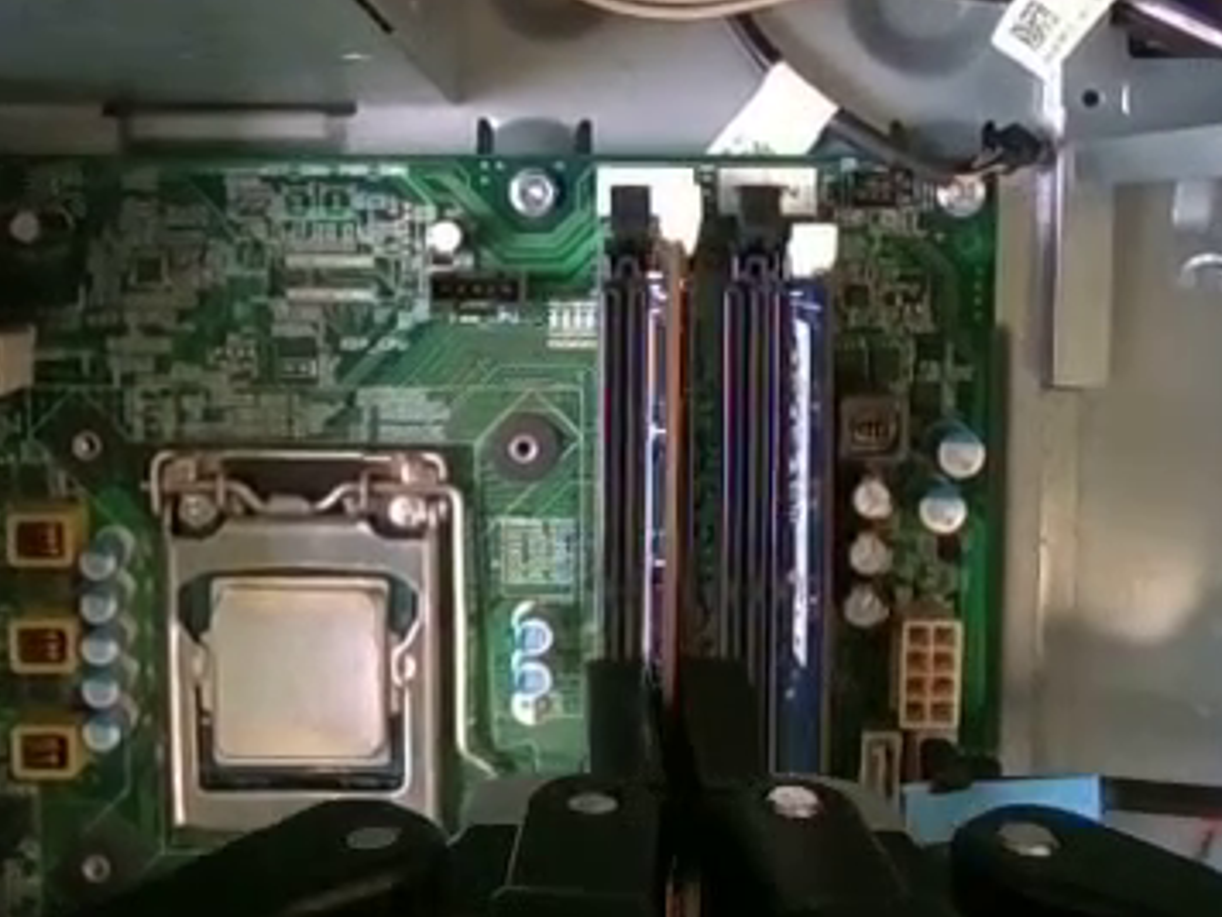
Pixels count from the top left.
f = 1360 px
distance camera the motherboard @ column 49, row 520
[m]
0.226
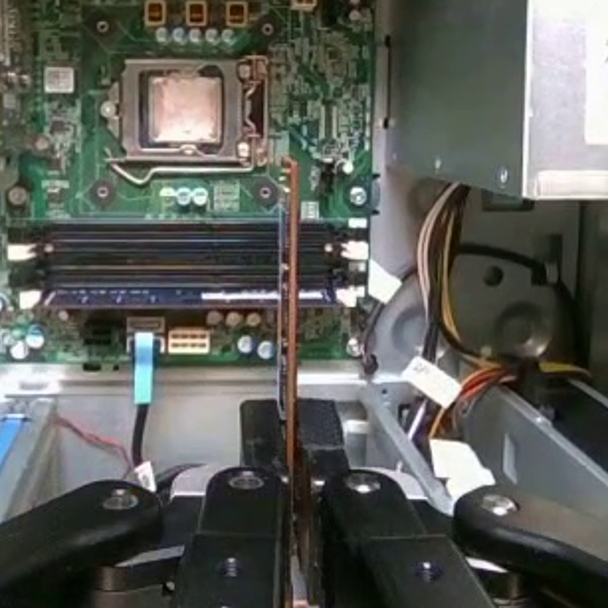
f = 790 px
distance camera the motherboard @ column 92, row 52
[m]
0.356
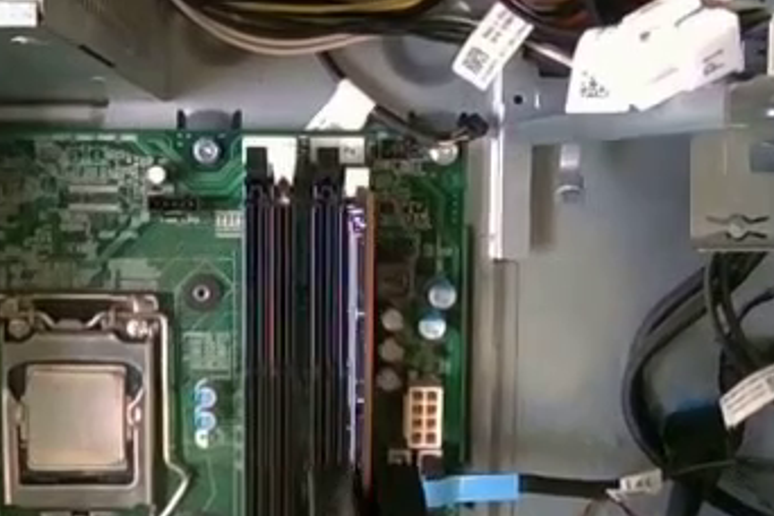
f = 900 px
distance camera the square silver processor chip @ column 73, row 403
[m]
0.271
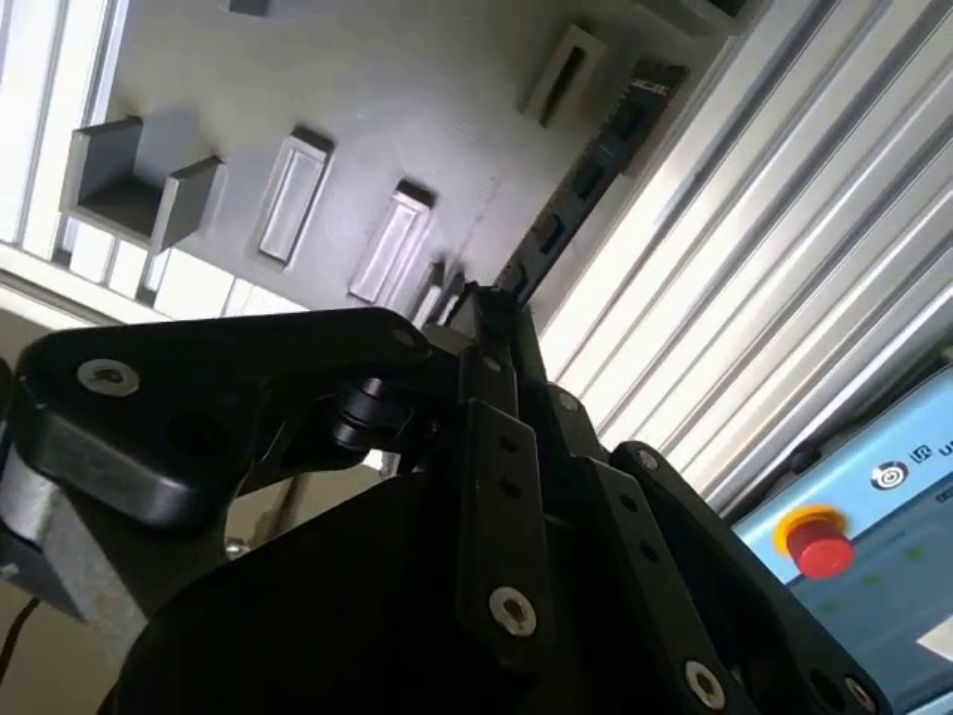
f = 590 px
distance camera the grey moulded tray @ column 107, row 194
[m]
0.231
